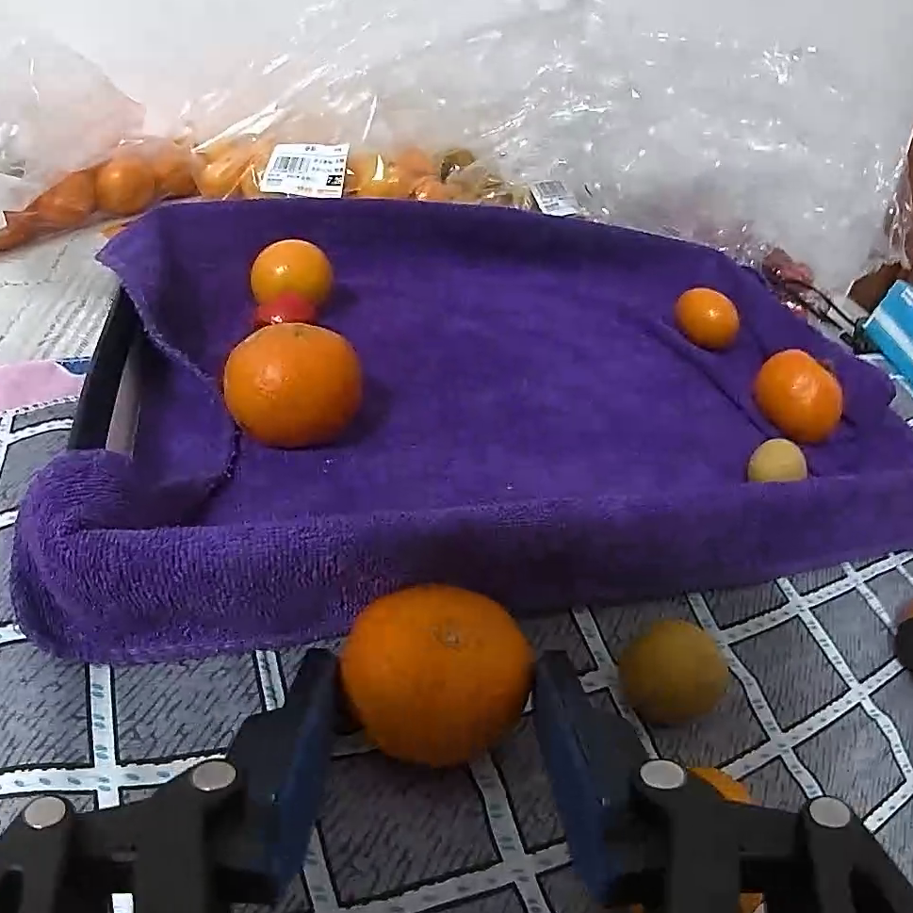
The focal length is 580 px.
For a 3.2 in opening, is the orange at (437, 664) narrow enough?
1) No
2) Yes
2)
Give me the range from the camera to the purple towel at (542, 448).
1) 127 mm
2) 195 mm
2)
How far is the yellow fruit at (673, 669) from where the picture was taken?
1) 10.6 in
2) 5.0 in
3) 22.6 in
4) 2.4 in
2)
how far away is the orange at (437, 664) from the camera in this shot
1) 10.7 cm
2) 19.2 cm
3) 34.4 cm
1)
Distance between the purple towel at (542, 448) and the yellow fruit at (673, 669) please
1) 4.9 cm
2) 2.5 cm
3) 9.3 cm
3)
